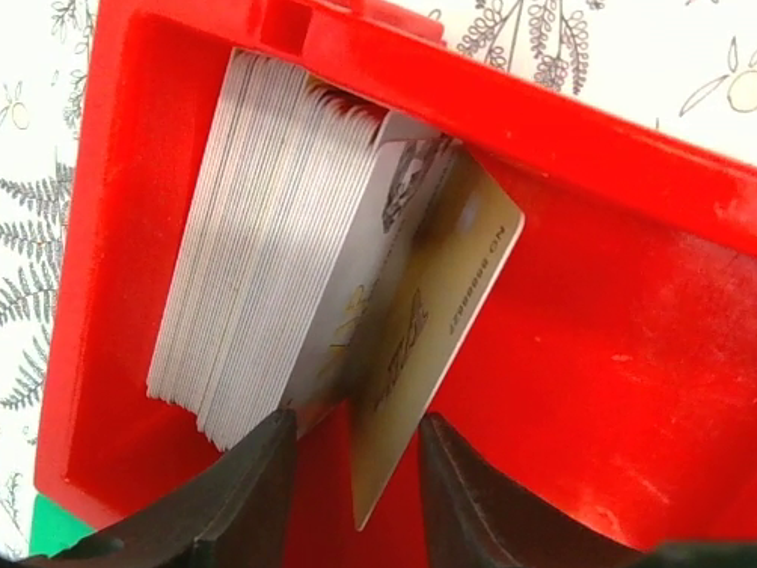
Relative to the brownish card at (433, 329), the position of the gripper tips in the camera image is lower.
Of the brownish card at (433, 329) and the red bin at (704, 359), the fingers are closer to the brownish card.
